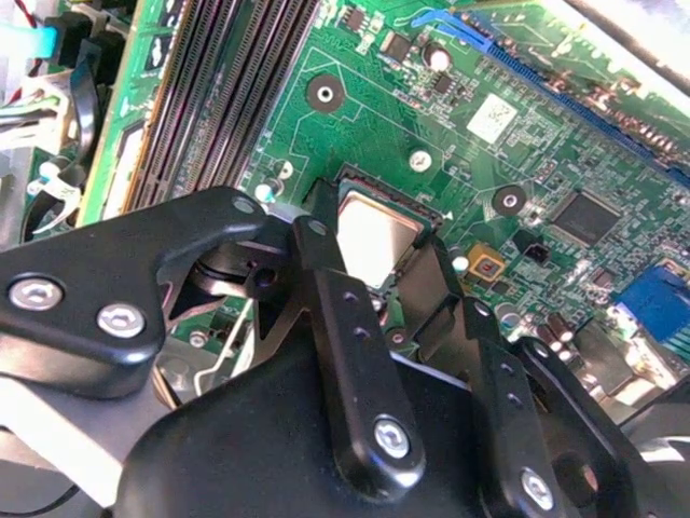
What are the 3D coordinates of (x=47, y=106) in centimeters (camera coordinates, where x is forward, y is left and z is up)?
(11.7, 8.2, 4.2)

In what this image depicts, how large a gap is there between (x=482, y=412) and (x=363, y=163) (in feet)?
0.308

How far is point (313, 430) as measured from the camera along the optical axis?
66 mm

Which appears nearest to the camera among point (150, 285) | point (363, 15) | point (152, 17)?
point (150, 285)

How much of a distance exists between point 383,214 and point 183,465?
0.113m

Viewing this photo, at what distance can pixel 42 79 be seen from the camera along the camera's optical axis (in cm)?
11.6

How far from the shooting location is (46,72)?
131 millimetres

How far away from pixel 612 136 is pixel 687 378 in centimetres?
7.8

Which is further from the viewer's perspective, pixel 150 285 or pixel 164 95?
pixel 164 95

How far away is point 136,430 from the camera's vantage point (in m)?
0.061

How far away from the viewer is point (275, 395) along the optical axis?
0.068 m

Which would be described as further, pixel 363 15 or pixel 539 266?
pixel 539 266

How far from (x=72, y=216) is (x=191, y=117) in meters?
0.059

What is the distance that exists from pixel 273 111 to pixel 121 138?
0.047 m

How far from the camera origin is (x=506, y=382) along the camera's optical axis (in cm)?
9.2

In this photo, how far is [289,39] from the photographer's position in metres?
0.124

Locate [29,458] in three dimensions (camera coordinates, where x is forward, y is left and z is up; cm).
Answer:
(6.2, 4.6, -3.0)

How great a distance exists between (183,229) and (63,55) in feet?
0.226

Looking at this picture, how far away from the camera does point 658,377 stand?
0.536 feet

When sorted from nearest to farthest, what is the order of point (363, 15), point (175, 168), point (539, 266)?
point (363, 15) → point (175, 168) → point (539, 266)

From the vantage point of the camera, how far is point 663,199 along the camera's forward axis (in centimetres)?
15.5

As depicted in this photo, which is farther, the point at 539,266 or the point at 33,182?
the point at 539,266

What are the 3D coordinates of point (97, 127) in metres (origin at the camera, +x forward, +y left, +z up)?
(0.110, 0.064, 0.033)
